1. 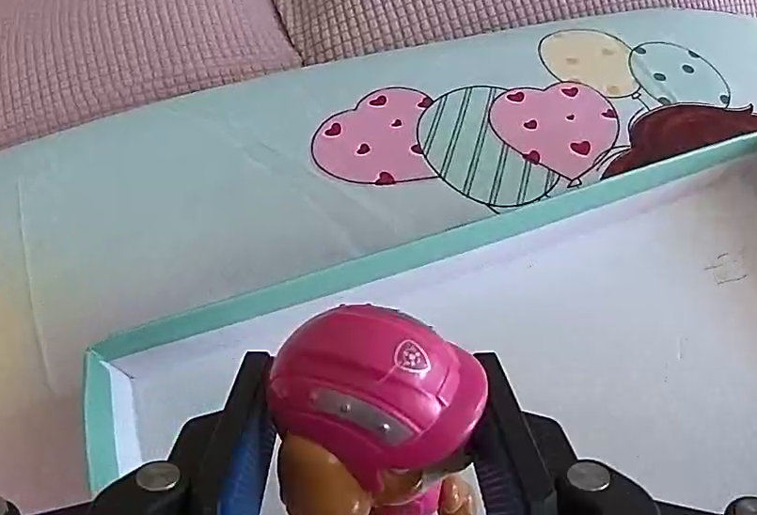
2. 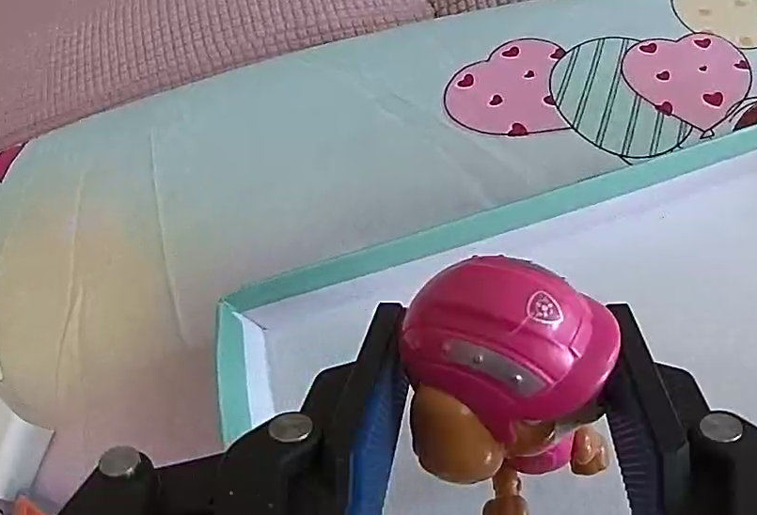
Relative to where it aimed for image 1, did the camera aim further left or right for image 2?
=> left
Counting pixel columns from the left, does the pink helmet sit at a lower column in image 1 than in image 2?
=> yes
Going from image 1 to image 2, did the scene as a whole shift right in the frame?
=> yes
